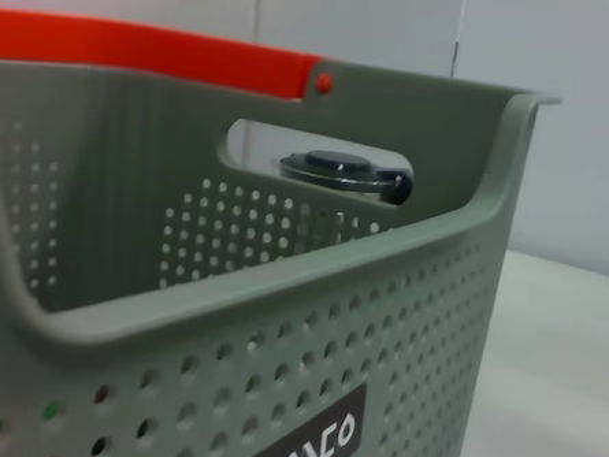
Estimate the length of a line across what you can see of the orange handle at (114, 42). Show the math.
Real span ≈ 2.3 cm
Endpoints: (112, 66), (117, 21)
Apparent span = √((117 − 112)² + (66 − 21)²) = 45 px
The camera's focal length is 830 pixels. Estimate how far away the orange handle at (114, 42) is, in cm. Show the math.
Distance from the camera = focal length × real span / apparent span = 830 × 2.3 / 45 = 42.4 cm
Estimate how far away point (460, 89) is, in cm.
36.0
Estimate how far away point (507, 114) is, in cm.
27.7
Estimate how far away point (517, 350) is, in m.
0.607
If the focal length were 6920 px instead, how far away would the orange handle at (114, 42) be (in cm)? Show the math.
Distance from the camera = focal length × real span / apparent span = 6920 × 2.3 / 45 = 353.7 cm
